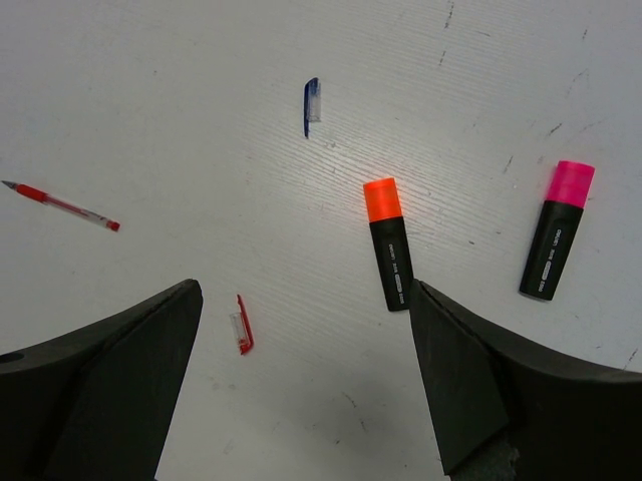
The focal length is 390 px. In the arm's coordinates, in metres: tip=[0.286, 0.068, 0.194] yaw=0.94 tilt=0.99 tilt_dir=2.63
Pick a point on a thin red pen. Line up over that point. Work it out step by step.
Thin red pen: at (34, 194)
Spot straight below the gripper: (350, 286)
Offset right in the picture ≈ -0.312 m
Offset up in the picture ≈ 0.087 m
Picture right, in the arm's axes = (cos(yaw), sin(yaw)) = (cos(0.94), sin(0.94)) = (0.590, 0.808)
Picture up, in the arm's axes = (-sin(yaw), cos(yaw)) = (-0.808, 0.590)
Move = offset right × picture right + offset up × picture up = -0.312 × (0.590, 0.808) + 0.087 × (-0.808, 0.590) = (-0.254, -0.201) m
New position = tip + move = (0.286, 0.068) + (-0.254, -0.201) = (0.032, -0.133) m
Distance to move = √((-0.254)² + (-0.201)²) = 0.324 m
Already lined up (within 0.02 m)? 0.324 ≥ 0.02, so no
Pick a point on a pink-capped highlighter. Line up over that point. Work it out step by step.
Pink-capped highlighter: at (563, 207)
Spot straight below the gripper: (350, 286)
Offset right in the picture ≈ 0.160 m
Offset up in the picture ≈ 0.060 m
Picture right, in the arm's axes = (cos(yaw), sin(yaw)) = (cos(0.94), sin(0.94)) = (0.590, 0.808)
Picture up, in the arm's axes = (-sin(yaw), cos(yaw)) = (-0.808, 0.590)
Move = offset right × picture right + offset up × picture up = 0.160 × (0.590, 0.808) + 0.060 × (-0.808, 0.590) = (0.046, 0.165) m
New position = tip + move = (0.286, 0.068) + (0.046, 0.165) = (0.332, 0.233) m
Distance to move = √(0.046² + 0.165²) = 0.171 m
Already lined up (within 0.02 m)? 0.171 ≥ 0.02, so no
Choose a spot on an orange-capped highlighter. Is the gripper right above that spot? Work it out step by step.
Orange-capped highlighter: at (386, 224)
Spot straight below the gripper: (350, 286)
Offset right in the picture ≈ 0.030 m
Offset up in the picture ≈ 0.049 m
Picture right, in the arm's axes = (cos(yaw), sin(yaw)) = (cos(0.94), sin(0.94)) = (0.590, 0.808)
Picture up, in the arm's axes = (-sin(yaw), cos(yaw)) = (-0.808, 0.590)
Move = offset right × picture right + offset up × picture up = 0.030 × (0.590, 0.808) + 0.049 × (-0.808, 0.590) = (-0.022, 0.053) m
New position = tip + move = (0.286, 0.068) + (-0.022, 0.053) = (0.264, 0.121) m
Distance to move = √((-0.022)² + 0.053²) = 0.057 m
Lined up (within 0.02 m)? 0.057 ≥ 0.02, so no
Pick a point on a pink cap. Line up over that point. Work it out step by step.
Pink cap: at (574, 175)
Spot straight below the gripper: (350, 286)
Offset right in the picture ≈ 0.168 m
Offset up in the picture ≈ 0.085 m
Picture right, in the arm's axes = (cos(yaw), sin(yaw)) = (cos(0.94), sin(0.94)) = (0.590, 0.808)
Picture up, in the arm's axes = (-sin(yaw), cos(yaw)) = (-0.808, 0.590)
Move = offset right × picture right + offset up × picture up = 0.168 × (0.590, 0.808) + 0.085 × (-0.808, 0.590) = (0.030, 0.186) m
New position = tip + move = (0.286, 0.068) + (0.030, 0.186) = (0.316, 0.254) m
Distance to move = √(0.030² + 0.186²) = 0.188 m
Already lined up (within 0.02 m)? 0.188 ≥ 0.02, so no
